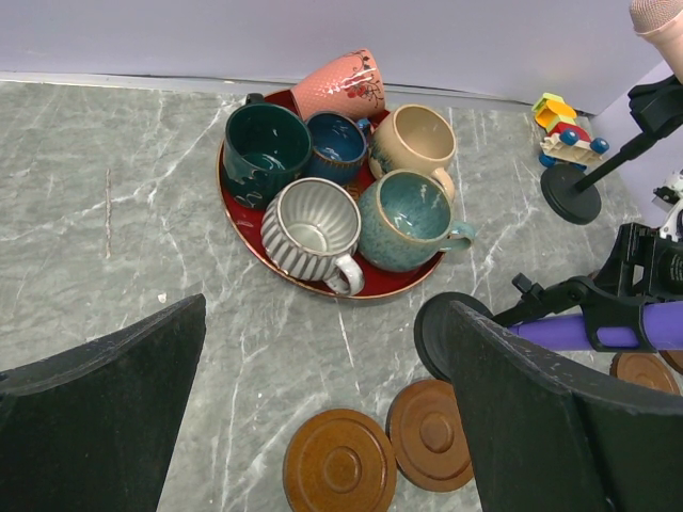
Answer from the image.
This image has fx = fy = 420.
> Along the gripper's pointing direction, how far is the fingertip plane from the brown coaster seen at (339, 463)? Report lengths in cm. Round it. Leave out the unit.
2
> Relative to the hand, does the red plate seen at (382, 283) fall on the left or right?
right
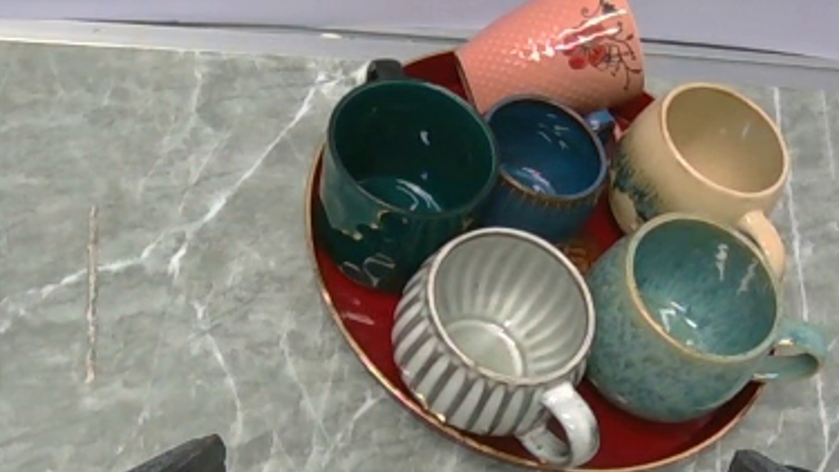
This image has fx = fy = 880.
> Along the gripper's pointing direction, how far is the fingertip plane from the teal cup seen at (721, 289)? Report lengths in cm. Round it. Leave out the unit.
27
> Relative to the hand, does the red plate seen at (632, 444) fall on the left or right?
right
